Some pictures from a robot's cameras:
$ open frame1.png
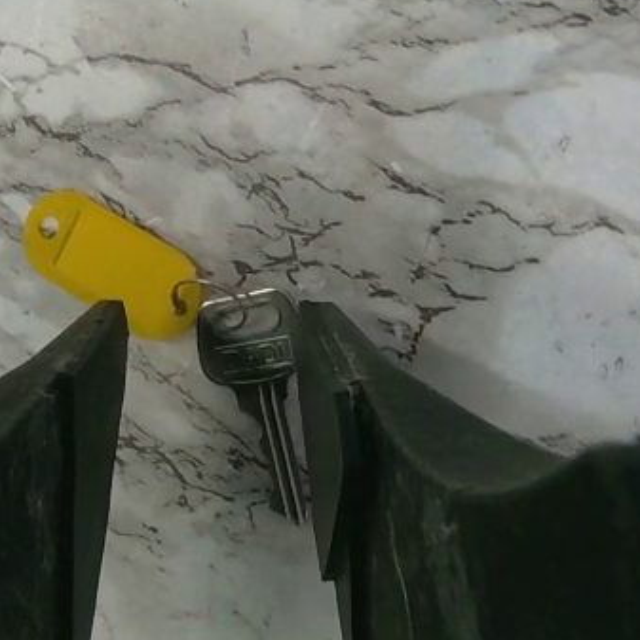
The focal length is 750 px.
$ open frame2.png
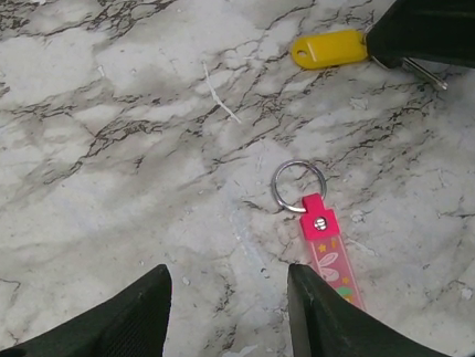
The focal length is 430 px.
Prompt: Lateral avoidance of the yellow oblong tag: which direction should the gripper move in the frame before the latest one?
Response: Right.

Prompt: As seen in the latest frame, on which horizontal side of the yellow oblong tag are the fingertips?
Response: Left.

